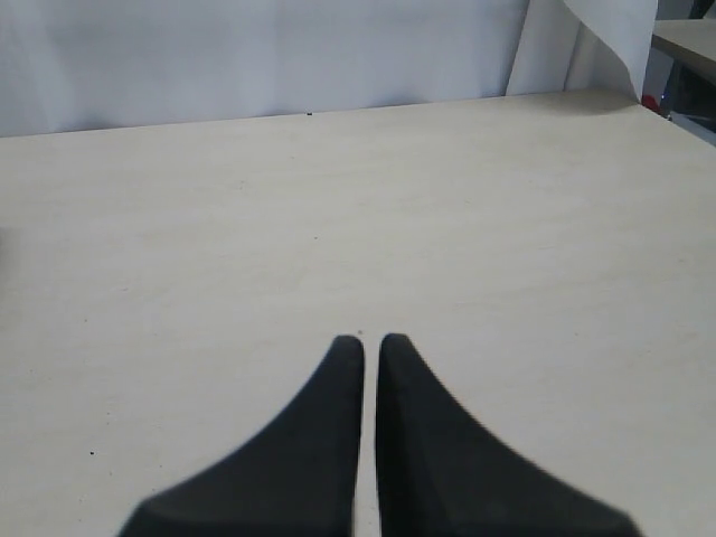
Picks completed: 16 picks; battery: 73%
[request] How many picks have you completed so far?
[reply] 16 picks
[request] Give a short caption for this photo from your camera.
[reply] Robot gripper above a bare tabletop
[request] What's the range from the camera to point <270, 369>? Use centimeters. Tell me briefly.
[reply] Its depth is about 35.8 cm.
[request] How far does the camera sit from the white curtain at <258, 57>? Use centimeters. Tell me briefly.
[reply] It's roughly 64.7 cm from the lens.
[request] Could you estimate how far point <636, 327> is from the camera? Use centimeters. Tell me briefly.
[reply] It's about 39.8 cm away.
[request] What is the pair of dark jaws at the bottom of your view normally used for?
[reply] Gripping and picking things up
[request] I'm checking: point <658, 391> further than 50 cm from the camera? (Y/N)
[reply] N
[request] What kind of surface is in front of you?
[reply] It is a pale, light wood-coloured flat surface with a few small dark specks.
